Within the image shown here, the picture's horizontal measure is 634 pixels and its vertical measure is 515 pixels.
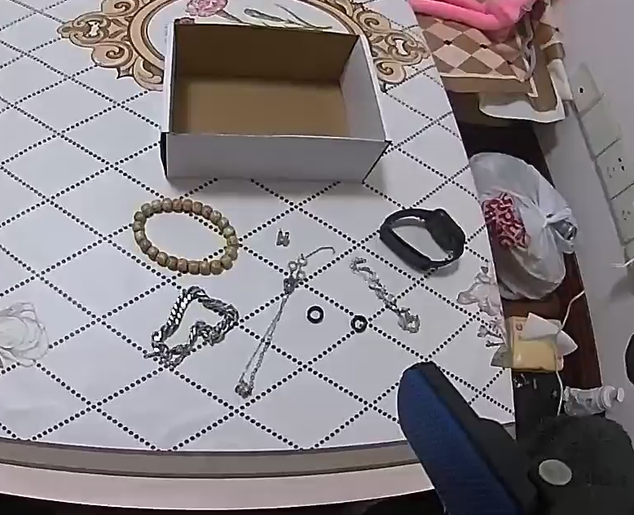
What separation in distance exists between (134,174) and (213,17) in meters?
0.21

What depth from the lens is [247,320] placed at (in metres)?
0.39

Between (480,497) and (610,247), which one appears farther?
(610,247)

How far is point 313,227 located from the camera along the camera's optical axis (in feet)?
1.41

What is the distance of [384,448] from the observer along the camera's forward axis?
0.38m

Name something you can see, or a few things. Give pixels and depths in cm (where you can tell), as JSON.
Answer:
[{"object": "silver chain bracelet", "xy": [192, 335]}, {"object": "tiny earring", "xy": [282, 236], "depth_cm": 41.8}, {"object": "patterned table", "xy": [40, 187], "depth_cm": 37.6}, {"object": "white plastic bag", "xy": [523, 225], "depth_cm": 82.9}, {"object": "black band", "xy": [421, 236]}, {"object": "beaded bracelet", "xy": [186, 234]}]

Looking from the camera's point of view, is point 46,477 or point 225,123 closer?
point 46,477

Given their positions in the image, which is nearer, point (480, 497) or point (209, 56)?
point (480, 497)

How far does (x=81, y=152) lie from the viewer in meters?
0.40

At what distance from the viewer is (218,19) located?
0.49m

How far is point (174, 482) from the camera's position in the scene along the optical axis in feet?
1.09

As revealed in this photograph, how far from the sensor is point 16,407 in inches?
12.36

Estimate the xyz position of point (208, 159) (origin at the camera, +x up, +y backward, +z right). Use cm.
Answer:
(7.9, -38.9, -8.6)

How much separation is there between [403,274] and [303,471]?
0.608 ft

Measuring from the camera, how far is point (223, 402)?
361 mm

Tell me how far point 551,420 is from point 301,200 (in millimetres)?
366

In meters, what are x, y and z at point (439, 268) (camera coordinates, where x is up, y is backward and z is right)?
(-0.011, -0.449, 0.113)

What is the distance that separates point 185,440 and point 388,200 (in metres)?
0.27
